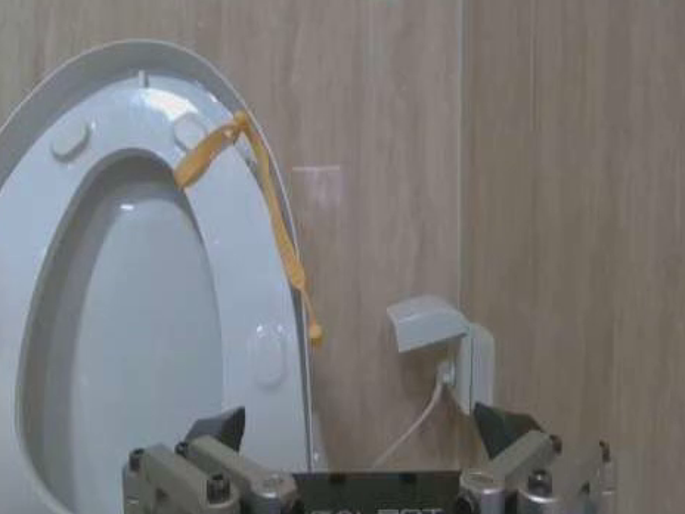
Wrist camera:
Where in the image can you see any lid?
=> [118, 341]
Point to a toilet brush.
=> Not found.
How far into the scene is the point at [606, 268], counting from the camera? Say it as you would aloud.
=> Forty-seven centimetres.
